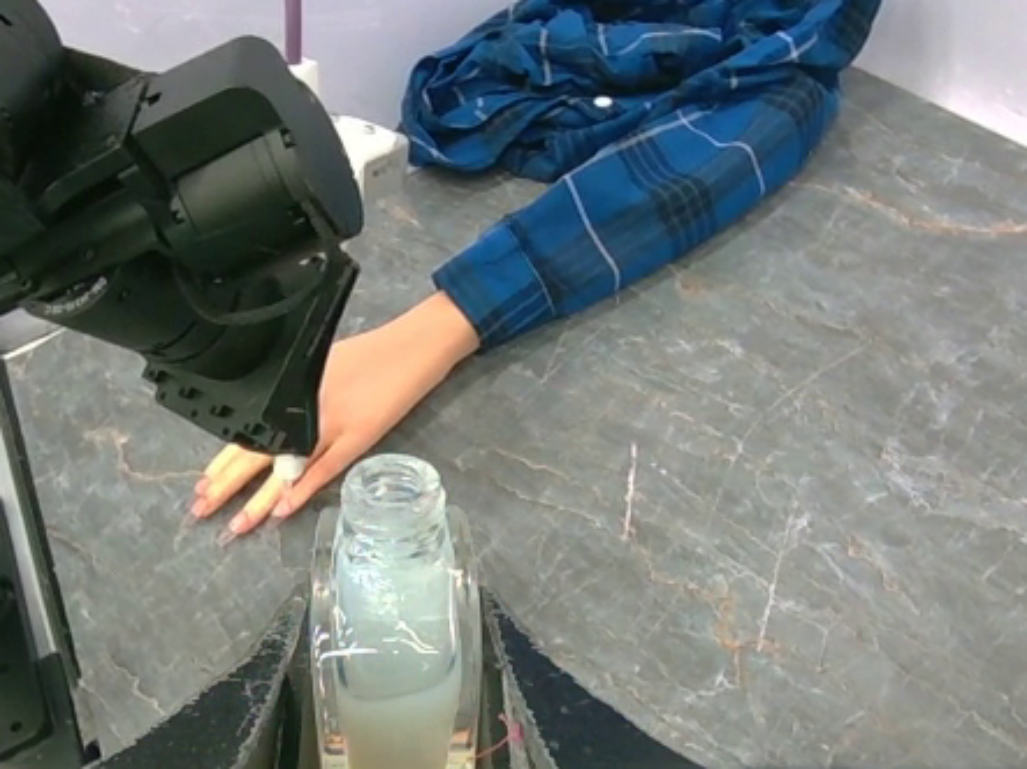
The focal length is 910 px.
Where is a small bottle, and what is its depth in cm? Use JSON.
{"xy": [395, 608], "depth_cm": 10.9}
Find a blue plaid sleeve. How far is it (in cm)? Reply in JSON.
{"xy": [666, 100], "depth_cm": 64.8}
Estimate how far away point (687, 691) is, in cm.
42.0
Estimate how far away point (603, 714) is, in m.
0.102
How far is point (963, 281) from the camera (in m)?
0.549
